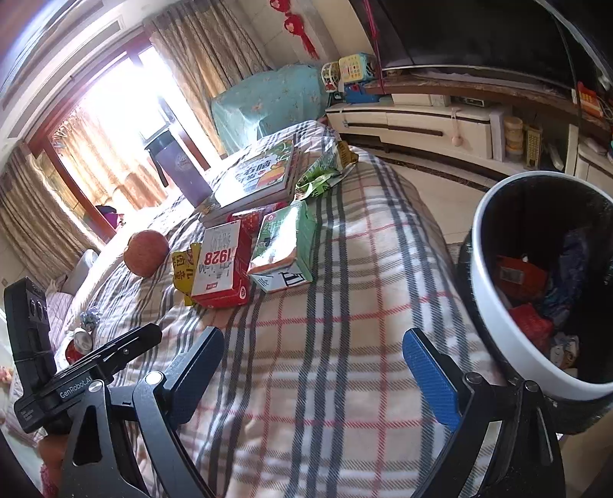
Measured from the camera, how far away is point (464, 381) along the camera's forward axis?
0.06m

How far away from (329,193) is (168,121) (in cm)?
258.2

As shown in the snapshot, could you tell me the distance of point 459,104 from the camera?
2.428 feet

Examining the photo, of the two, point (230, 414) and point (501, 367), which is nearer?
point (501, 367)

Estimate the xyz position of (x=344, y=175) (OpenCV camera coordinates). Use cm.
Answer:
(4.2, -11.1, 28.4)

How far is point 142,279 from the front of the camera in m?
0.37

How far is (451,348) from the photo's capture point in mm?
113

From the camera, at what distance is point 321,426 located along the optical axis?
0.12m

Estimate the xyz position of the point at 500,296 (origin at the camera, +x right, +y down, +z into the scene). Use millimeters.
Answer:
(110, 19, 103)

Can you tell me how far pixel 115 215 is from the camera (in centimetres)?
241.5

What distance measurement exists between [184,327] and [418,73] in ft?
4.70

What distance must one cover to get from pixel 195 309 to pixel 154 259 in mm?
198

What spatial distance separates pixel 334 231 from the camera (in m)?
0.22

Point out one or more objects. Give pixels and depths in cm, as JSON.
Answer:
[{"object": "bin", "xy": [494, 307], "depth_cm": 9.9}]

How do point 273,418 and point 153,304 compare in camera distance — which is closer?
point 273,418

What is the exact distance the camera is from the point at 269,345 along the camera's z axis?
6.91 inches

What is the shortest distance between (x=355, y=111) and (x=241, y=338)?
4.791 feet

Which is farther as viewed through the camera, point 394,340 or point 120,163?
point 120,163
